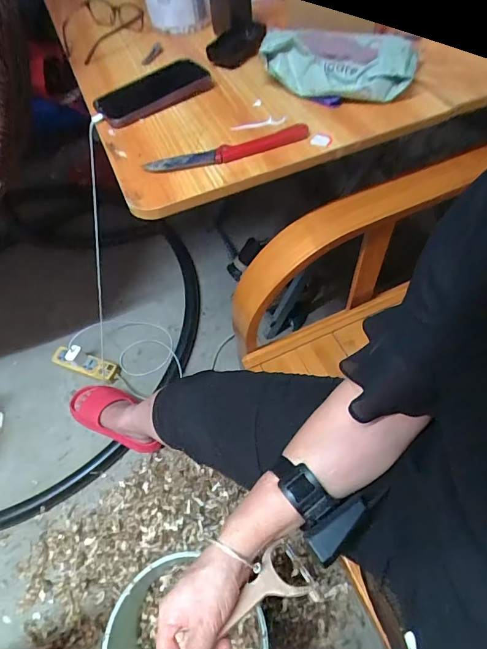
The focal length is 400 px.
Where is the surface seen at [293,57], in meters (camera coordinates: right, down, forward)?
(0.064, -0.343, 0.511)

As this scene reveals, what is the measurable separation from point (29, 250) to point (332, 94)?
1231 mm

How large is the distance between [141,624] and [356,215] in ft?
2.412

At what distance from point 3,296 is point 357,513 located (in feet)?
4.768

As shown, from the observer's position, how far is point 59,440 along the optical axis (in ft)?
3.317

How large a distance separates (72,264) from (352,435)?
131.3cm

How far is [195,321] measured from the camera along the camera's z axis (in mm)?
1161

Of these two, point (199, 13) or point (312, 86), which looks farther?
point (199, 13)

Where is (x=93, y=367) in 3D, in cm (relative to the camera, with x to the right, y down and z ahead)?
(-40.4, 11.5, 106.9)

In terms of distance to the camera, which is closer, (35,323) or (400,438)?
(400,438)

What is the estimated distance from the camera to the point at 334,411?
0.432 meters

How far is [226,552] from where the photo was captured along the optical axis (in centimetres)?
38.1

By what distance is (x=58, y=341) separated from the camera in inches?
45.14

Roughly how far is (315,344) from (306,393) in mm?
178

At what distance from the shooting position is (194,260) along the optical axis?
1138 mm

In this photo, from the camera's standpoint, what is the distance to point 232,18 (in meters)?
0.565

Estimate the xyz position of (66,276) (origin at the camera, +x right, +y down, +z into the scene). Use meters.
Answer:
(-0.651, -0.175, 1.460)

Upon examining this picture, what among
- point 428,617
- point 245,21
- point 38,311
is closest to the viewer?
point 428,617

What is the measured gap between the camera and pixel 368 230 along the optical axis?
0.560 meters

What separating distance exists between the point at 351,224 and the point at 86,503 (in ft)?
2.732

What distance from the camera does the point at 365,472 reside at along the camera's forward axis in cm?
41.3

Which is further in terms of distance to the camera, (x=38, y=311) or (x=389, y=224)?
(x=38, y=311)

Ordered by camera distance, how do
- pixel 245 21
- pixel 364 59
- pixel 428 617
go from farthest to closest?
pixel 245 21, pixel 364 59, pixel 428 617
